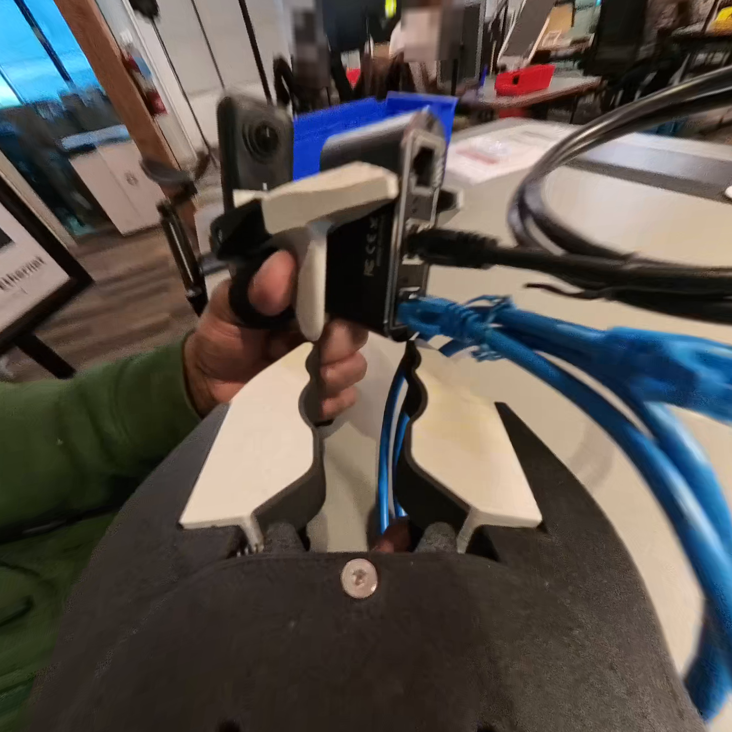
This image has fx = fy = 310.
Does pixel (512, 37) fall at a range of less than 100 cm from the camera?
No.

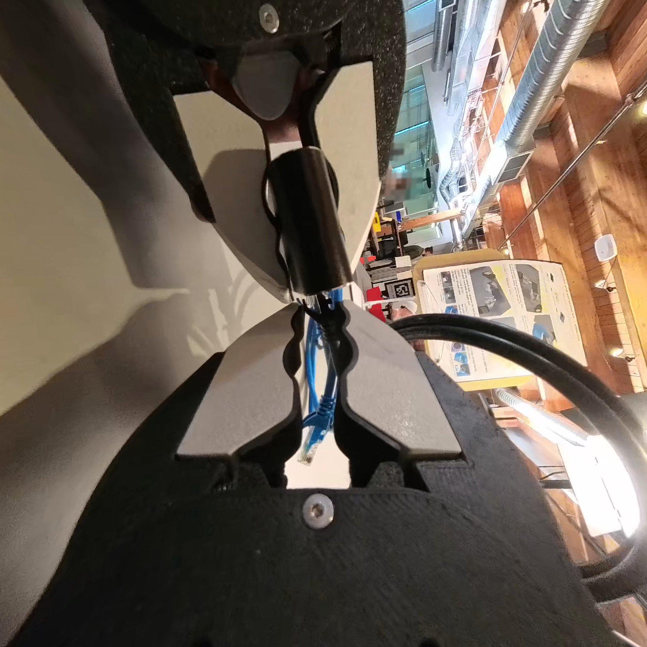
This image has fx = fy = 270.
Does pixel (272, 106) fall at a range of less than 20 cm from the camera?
Yes.

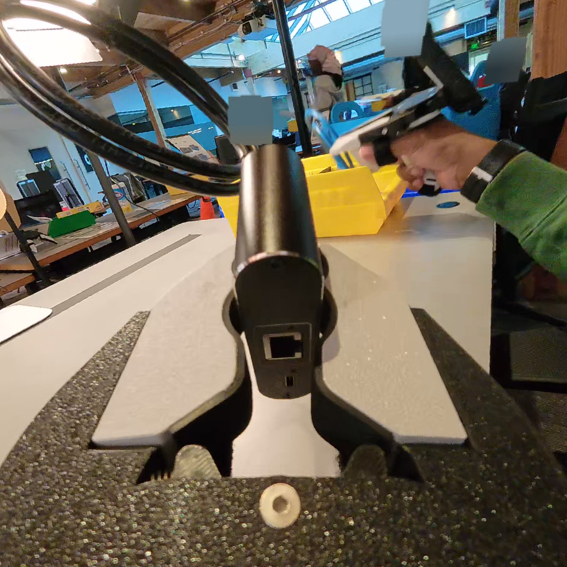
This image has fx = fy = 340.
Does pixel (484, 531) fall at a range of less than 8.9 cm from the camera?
Yes.

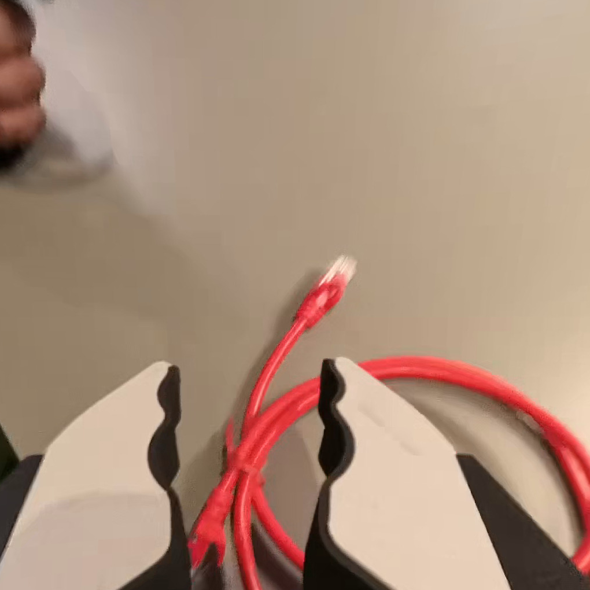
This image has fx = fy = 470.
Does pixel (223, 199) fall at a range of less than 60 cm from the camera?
Yes.

